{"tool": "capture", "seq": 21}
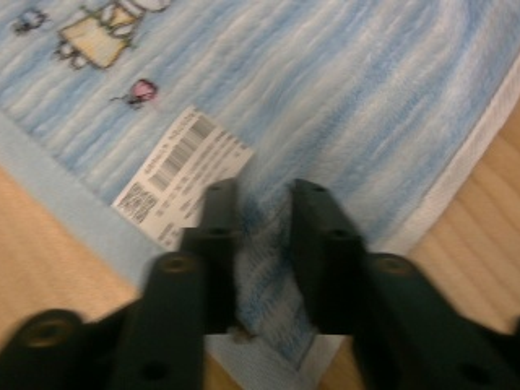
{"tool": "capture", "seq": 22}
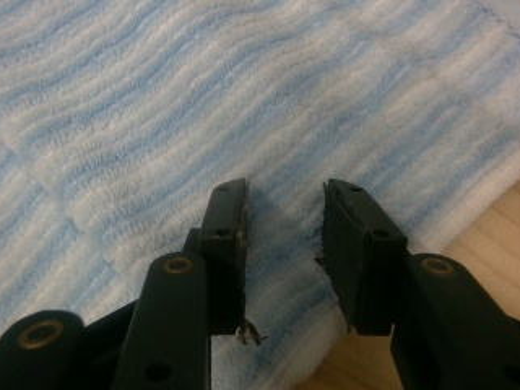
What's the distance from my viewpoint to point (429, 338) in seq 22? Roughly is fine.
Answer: ~57 mm
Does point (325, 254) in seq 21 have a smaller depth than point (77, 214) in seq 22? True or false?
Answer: true
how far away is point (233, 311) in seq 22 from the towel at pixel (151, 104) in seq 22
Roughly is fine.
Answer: ~81 mm
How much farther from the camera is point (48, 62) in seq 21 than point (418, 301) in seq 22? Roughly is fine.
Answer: 55 mm
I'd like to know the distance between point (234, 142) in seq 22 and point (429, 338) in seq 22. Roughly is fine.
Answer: ~75 mm
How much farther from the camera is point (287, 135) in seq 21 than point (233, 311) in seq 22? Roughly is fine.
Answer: 29 mm
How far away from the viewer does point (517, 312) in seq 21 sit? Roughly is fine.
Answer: ~119 mm
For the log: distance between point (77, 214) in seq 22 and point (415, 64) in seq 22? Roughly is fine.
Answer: ~128 mm
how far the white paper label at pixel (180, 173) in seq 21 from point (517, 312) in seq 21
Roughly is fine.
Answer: ~116 mm
